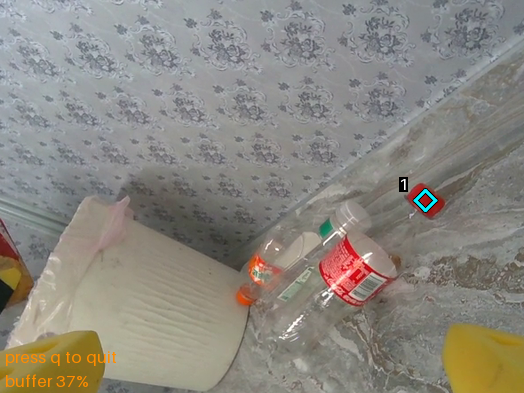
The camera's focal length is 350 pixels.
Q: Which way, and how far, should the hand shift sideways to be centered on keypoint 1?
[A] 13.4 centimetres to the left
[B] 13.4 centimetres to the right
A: B
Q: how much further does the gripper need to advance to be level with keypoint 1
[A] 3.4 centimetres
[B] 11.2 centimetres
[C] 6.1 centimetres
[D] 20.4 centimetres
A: D
